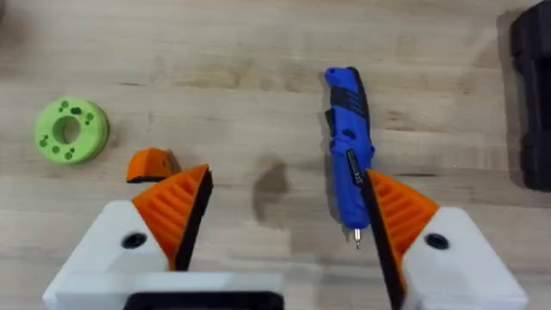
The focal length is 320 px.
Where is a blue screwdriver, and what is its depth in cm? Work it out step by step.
Position in the image: (349, 147)
Opposite edges: (344, 68), (358, 230)
Apparent span = √((358 − 344)² + (230 − 68)²) = 163 px
Actual span ≈ 20.1 cm
Distance = focal length × actual span / apparent span = 320 × 20.1 / 163 = 39.5 cm
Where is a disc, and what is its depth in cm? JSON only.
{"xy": [71, 130], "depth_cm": 43.3}
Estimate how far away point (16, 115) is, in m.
0.439
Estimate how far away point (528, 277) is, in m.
0.400
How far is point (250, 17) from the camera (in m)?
0.445
